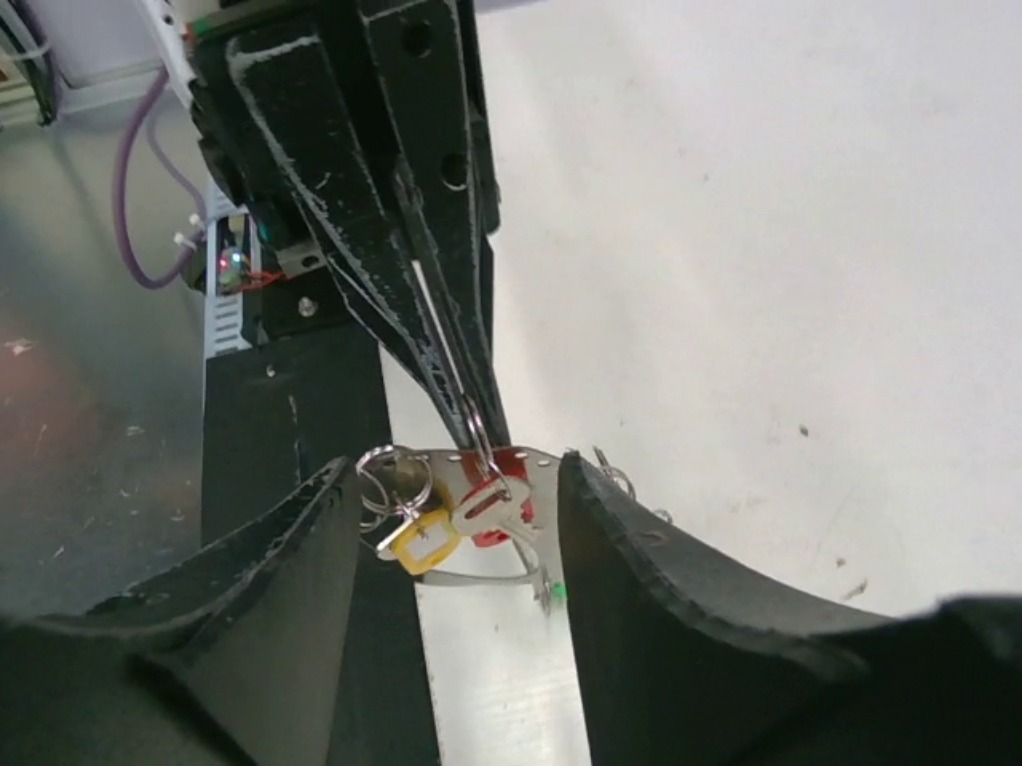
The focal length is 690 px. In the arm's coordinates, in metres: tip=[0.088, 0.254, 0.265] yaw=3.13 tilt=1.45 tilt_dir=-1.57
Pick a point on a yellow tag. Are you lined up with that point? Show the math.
Yellow tag: pixel (427, 538)
Spot straight below the gripper: (522, 680)
Gap right in the image ≈ -0.018 m
Gap up in the image ≈ 0.009 m
Image right, in the arm's axes = (cos(yaw), sin(yaw)) = (cos(3.13), sin(3.13)) = (-1.000, 0.012)
Image up, in the arm's axes = (-sin(yaw), cos(yaw)) = (-0.012, -1.000)
Move = gap right × image right + gap up × image up = -0.018 × (-1.000, 0.012) + 0.009 × (-0.012, -1.000) = (0.018, -0.009) m
Goal = tip + move = (0.088, 0.254) + (0.018, -0.009) = (0.106, 0.245) m
Length of the move = √(0.018² + (-0.009)²) = 0.02012 m
Lined up (within 0.02 m)? 0.02012 ≥ 0.02, so no
